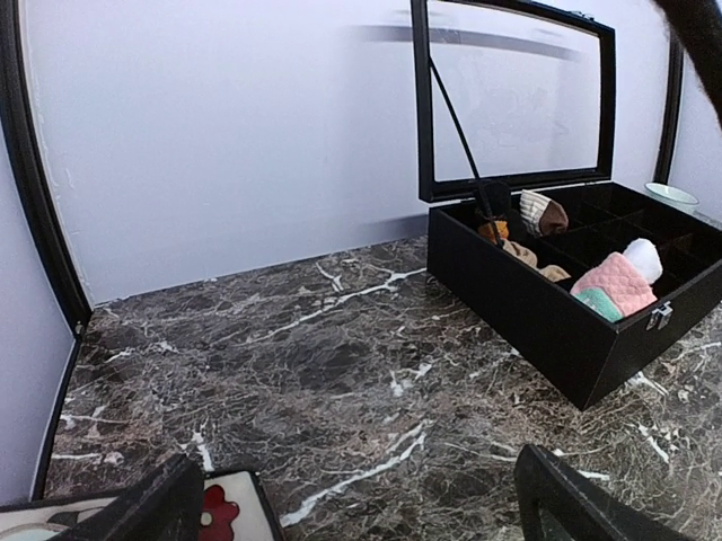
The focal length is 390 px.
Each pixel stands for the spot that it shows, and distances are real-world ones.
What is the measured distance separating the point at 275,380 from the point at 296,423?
4.7 cm

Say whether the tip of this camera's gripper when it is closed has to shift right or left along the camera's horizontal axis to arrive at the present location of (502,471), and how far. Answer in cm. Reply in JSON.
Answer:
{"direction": "right", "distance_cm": 9.3}

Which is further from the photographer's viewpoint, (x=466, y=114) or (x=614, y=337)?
(x=466, y=114)

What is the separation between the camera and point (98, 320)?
37.0 cm

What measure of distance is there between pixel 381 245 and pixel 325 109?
0.607ft

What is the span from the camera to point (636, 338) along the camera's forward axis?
22.4 centimetres

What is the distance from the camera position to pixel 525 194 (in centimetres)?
40.9

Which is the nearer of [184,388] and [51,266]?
[184,388]

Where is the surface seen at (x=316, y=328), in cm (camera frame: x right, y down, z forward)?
(-3.2, 5.1, 35.2)

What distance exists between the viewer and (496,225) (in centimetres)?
35.1

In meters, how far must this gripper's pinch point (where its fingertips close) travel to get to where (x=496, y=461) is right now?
0.168

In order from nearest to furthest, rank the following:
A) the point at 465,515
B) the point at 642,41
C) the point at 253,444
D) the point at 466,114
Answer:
the point at 465,515 < the point at 253,444 < the point at 466,114 < the point at 642,41

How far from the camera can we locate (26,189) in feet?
1.052

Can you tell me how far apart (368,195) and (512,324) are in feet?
0.877

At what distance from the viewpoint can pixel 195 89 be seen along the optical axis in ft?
1.214

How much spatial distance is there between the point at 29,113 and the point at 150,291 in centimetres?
27.1

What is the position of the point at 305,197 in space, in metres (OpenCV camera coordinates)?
(-0.058, -0.093, 0.475)

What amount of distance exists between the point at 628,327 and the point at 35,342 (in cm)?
51.4

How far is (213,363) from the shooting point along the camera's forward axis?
31.3cm

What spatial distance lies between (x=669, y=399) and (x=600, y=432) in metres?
0.084

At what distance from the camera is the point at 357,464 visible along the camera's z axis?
224 millimetres

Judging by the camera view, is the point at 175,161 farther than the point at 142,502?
Yes

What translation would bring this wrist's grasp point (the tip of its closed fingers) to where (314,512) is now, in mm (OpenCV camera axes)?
(-24, 86, 103)

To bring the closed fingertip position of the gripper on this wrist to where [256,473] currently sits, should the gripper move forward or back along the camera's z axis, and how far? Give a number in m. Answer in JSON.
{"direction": "forward", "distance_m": 0.108}

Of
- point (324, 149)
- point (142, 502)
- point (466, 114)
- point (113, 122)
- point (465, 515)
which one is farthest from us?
point (324, 149)

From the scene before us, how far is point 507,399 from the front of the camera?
26.3cm

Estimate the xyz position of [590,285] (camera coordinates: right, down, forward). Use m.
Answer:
(0.181, 0.010, 0.255)
